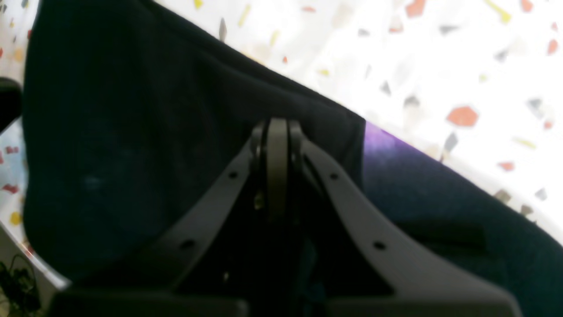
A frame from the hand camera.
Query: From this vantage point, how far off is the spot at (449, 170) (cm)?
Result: Depth: 12.6 centimetres.
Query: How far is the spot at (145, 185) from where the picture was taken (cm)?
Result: I'd estimate 15.6 centimetres.
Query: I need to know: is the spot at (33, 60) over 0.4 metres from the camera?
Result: no
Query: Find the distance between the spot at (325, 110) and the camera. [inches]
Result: It's 5.1 inches away.
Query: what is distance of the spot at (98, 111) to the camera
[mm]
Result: The depth is 155 millimetres.
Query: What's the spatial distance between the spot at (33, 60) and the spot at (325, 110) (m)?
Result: 0.194 metres
